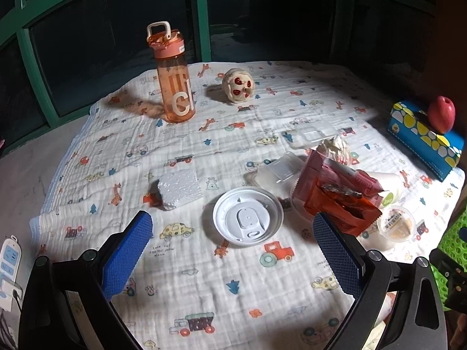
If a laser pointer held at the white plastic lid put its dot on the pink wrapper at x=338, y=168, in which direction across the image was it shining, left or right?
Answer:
Right.
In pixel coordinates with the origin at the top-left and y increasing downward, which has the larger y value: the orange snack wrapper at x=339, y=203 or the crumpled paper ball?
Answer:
The orange snack wrapper.
